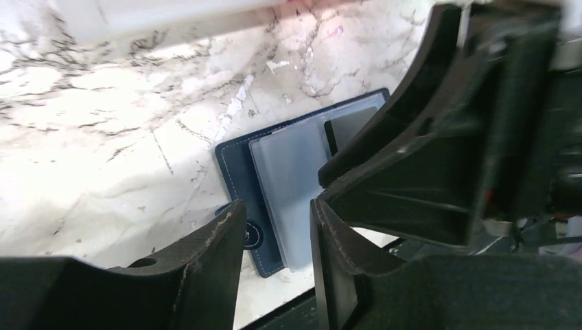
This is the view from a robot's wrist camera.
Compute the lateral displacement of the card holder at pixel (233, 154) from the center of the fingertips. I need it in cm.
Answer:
Left by 3.3 centimeters
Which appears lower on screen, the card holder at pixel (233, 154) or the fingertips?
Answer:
The fingertips
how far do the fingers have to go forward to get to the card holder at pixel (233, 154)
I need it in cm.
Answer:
5.6 centimeters
